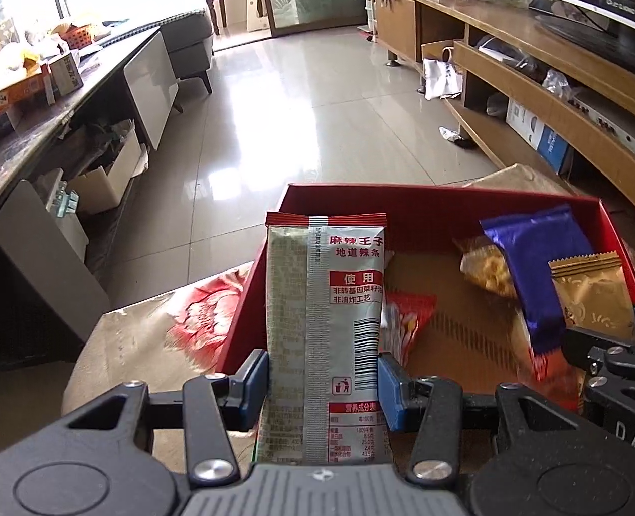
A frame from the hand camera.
The spot at 455,275 is how far from the camera? A rough figure will do.
=> roughly 303 millimeters
How far is the spot at 76,426 from me, looking through this camera? A rough figure will do.
=> roughly 67 millimeters
the depth at the spot at 540,220? A rough figure will do.
=> roughly 228 millimeters
Please tell me the depth of the spot at 430,470 as seen from the camera. A rough figure will do.
=> roughly 59 millimeters
Distance from camera: which is greater, the spot at 177,113 or the spot at 228,472?
=> the spot at 177,113
